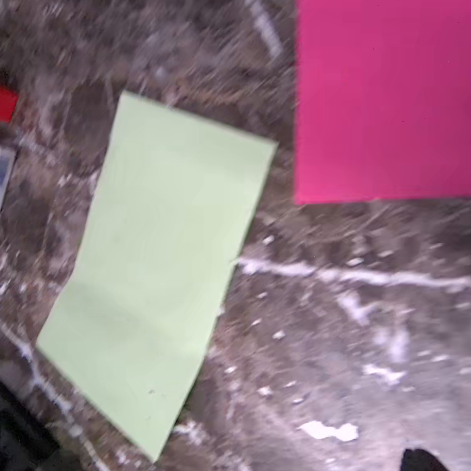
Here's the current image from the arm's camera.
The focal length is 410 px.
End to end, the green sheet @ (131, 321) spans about 22 cm.
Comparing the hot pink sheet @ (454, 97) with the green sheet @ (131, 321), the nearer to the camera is the hot pink sheet.
